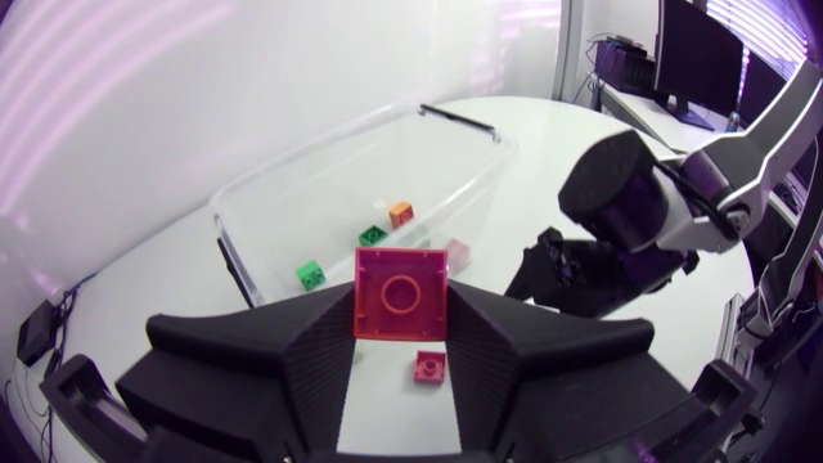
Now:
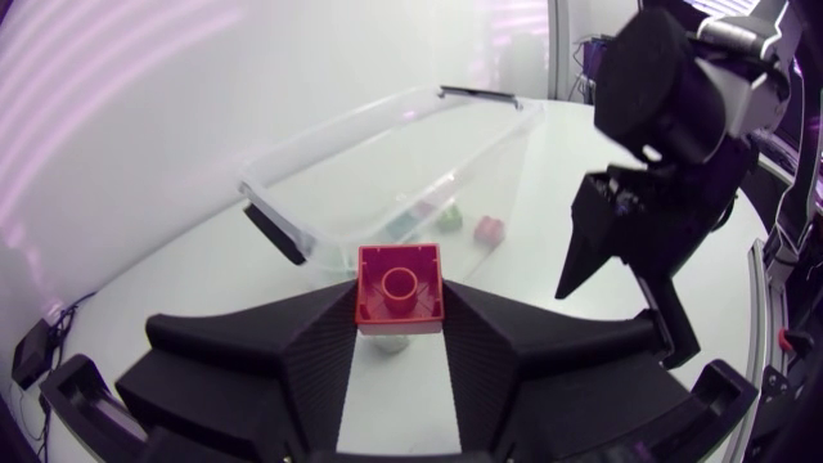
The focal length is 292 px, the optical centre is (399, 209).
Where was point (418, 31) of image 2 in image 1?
[419, 23]
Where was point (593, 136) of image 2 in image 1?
hidden
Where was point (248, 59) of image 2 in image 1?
[238, 54]
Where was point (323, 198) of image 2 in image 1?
[294, 219]
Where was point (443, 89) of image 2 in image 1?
[422, 108]
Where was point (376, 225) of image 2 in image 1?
hidden
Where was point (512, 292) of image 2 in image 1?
hidden
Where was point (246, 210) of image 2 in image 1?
[217, 240]
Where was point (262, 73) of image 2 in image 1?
[252, 68]
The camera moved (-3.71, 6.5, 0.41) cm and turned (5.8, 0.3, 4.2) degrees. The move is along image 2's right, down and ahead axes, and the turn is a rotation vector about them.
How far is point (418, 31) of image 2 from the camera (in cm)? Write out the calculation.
Match in image 1: (419, 23)
Lens distortion: too large to triangulate
Estimated depth ≈ 69.0 cm
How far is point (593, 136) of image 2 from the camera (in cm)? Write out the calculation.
Match in image 1: hidden, so can't triangulate
Estimated depth ≈ 59.9 cm
